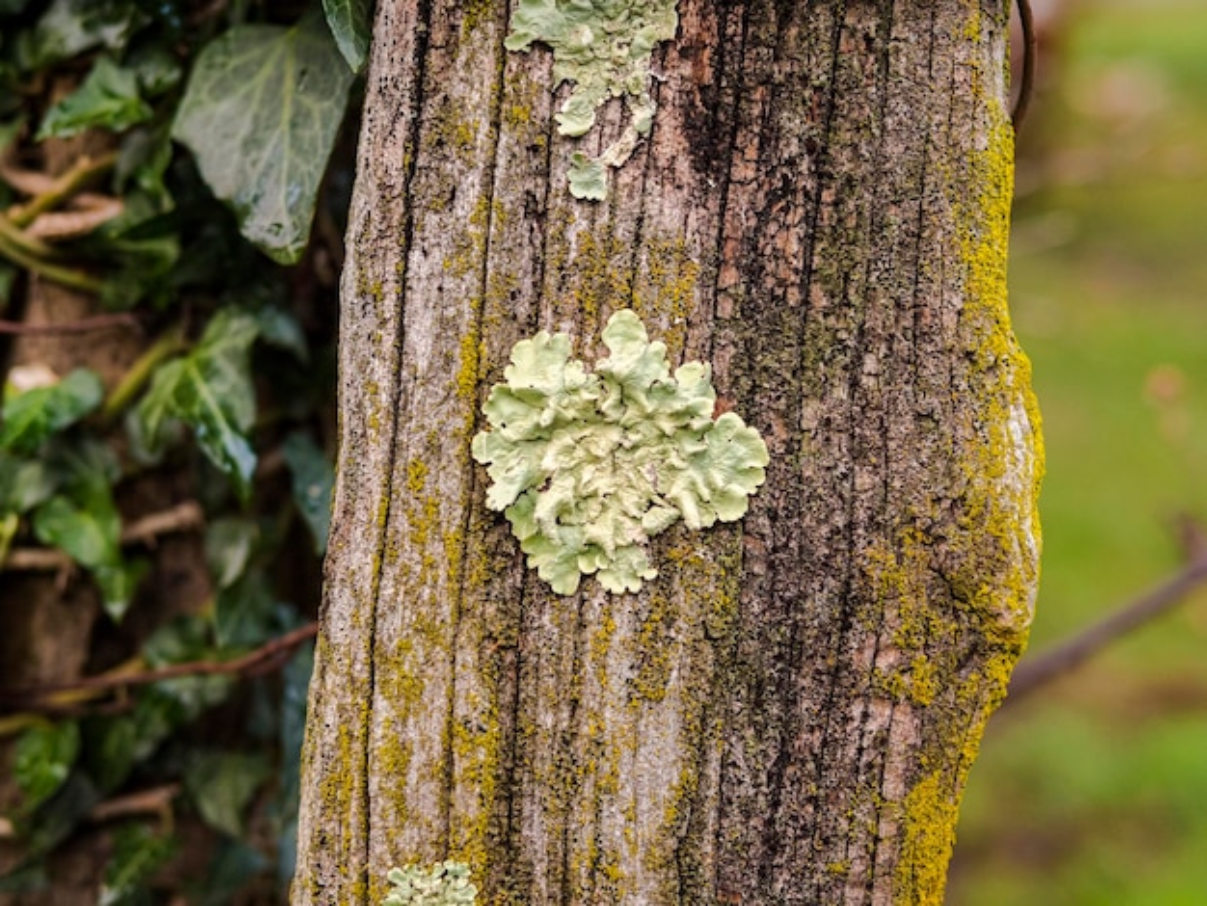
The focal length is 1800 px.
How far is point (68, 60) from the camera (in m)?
0.428
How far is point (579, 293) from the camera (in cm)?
32.0
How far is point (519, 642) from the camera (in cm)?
32.5
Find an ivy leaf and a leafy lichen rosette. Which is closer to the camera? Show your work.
Ivy leaf: at (267, 126), depth ≈ 38.3 cm
Leafy lichen rosette: at (612, 453), depth ≈ 32.2 cm
Depths: 32.2 < 38.3
Closer to the camera: leafy lichen rosette
